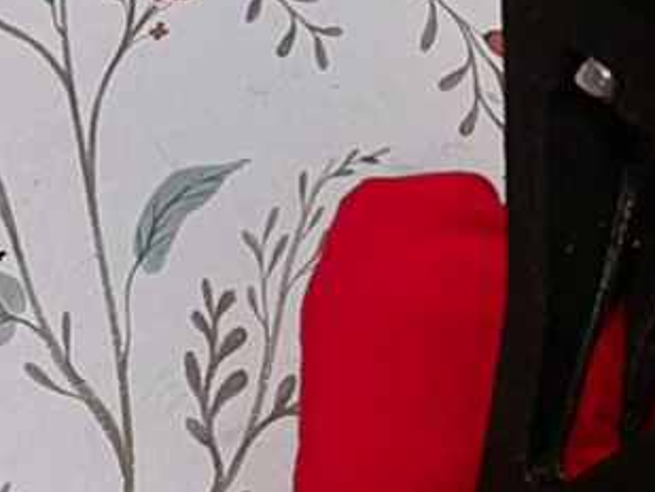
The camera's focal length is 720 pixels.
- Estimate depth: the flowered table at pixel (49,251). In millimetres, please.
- 132 millimetres
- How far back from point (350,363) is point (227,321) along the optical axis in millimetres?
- 21 millimetres
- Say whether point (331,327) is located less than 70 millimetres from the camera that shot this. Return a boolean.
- False
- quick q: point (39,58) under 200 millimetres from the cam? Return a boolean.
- True
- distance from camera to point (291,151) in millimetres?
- 141 millimetres
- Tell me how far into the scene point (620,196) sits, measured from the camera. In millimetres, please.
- 84 millimetres
